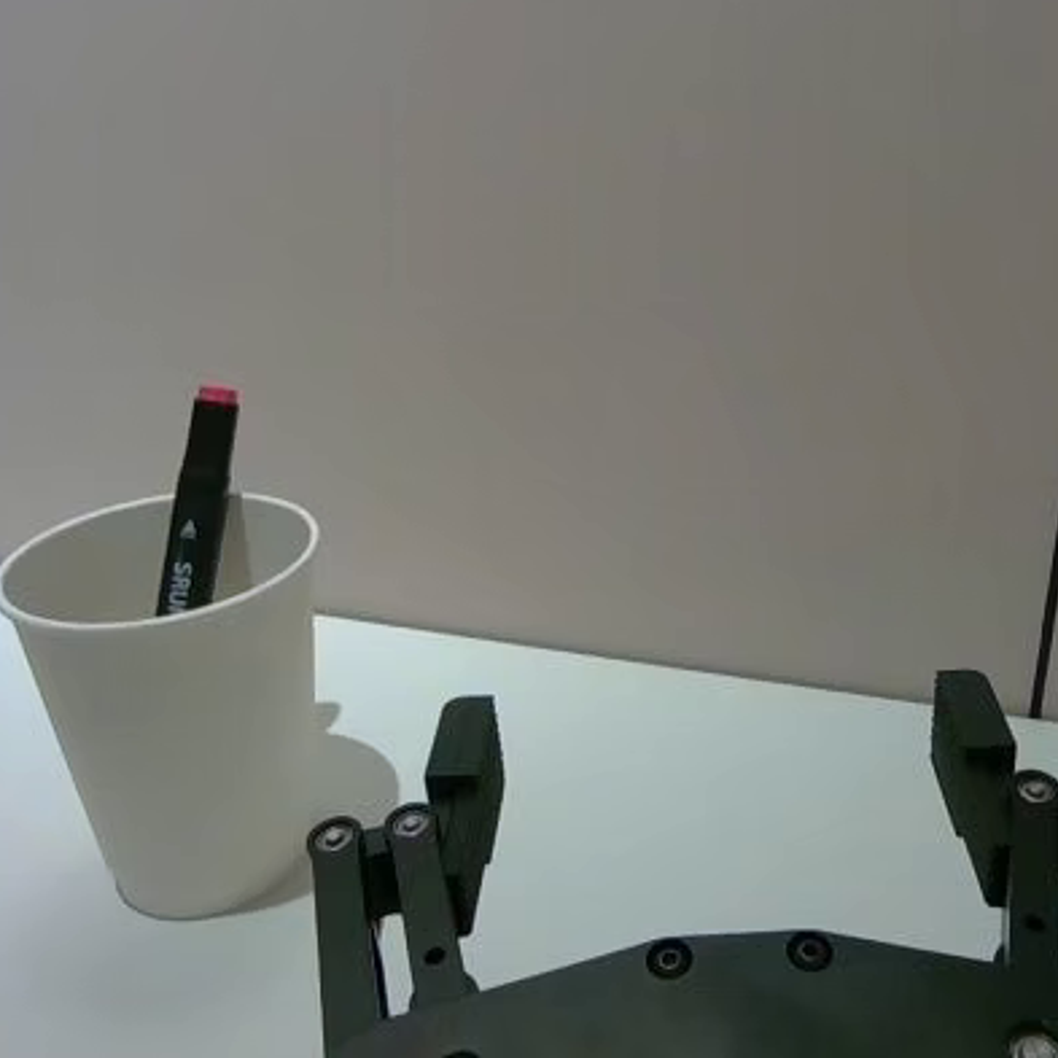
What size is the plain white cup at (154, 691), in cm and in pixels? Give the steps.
Physical size: about 13.0 cm
Edges: (154, 499), (154, 913)
Size in pixels = 913 - 499 = 414 px
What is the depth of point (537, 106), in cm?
38.9
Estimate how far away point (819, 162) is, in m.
0.372
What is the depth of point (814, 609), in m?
0.437
